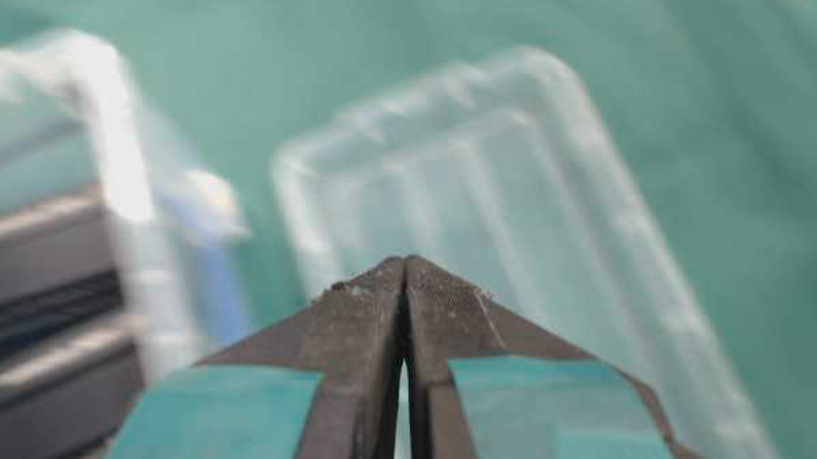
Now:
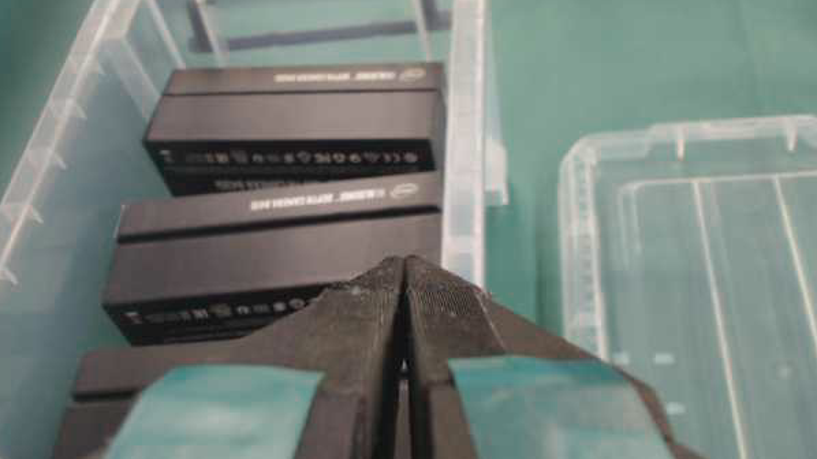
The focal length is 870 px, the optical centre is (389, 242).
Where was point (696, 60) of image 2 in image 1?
[377, 27]
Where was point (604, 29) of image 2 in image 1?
[288, 13]
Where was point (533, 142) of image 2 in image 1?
[255, 159]
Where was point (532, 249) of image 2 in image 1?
[281, 272]
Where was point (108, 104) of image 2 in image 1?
out of view
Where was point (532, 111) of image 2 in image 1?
[245, 125]
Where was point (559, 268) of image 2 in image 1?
[308, 283]
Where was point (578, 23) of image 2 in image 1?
[263, 13]
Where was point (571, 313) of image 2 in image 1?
hidden
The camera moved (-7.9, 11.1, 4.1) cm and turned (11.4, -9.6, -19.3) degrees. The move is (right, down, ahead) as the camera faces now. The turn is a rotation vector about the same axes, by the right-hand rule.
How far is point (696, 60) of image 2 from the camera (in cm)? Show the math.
Match in image 1: (377, 27)
Lens distortion: small
With the camera's turn undone = (377, 27) rotated by (-11.4, 9.6, 19.3) degrees = (563, 232)
Shift in y = 232 - 60 = 172 px
Pixels from centre = 232 - 242 = -10 px
Depth = (focal length · move down - pixels from centre · move ahead) / shift = (870 · 11.1 - (-10) · 4.1) / 172 = (9657 - (-41)) / 172 = 9698 / 172 = 56.4 cm
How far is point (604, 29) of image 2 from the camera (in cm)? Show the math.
Match in image 1: (288, 13)
Lens distortion: small
With the camera's turn undone = (288, 13) rotated by (-11.4, 9.6, 19.3) degrees = (483, 193)
Shift in y = 193 - 29 = 164 px
Pixels from centre = 193 - 242 = -49 px
Depth = (focal length · move down - pixels from centre · move ahead) / shift = (870 · 11.1 - (-49) · 4.1) / 164 = (9657 - (-200.9)) / 164 = 9857.9 / 164 = 60.1 cm
